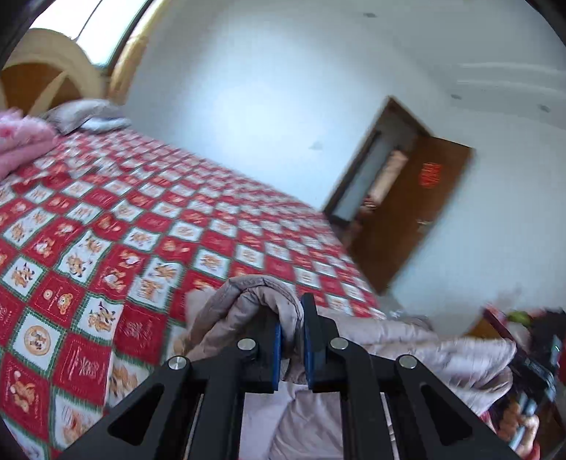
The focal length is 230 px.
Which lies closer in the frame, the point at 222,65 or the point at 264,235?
the point at 264,235

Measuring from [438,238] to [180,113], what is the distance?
2.886m

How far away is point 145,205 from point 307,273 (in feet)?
1.806

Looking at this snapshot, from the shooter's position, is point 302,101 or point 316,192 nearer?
point 302,101

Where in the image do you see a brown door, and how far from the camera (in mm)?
(429, 205), 2110 mm

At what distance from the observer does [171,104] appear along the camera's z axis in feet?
5.799

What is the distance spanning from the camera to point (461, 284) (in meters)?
1.544

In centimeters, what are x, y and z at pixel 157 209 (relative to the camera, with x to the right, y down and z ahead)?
(-37.6, -6.6, 60.8)

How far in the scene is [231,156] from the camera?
2169 millimetres

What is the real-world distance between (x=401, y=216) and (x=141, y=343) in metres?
2.770

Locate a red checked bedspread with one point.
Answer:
(148, 223)

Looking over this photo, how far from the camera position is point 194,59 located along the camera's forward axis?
63.13 inches

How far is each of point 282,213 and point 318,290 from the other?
55.3cm

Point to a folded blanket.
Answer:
[19, 142]

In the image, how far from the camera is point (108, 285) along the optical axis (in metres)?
0.309

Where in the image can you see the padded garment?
[415, 351]

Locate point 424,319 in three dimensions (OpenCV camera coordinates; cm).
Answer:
(136.6, 85.1, 175.7)

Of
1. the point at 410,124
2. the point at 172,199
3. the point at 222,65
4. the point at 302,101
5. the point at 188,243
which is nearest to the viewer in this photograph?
the point at 188,243

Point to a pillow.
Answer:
[85,115]

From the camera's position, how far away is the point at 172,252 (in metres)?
0.482

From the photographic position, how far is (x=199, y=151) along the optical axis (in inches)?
81.29

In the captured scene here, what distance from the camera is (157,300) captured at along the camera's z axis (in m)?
0.348
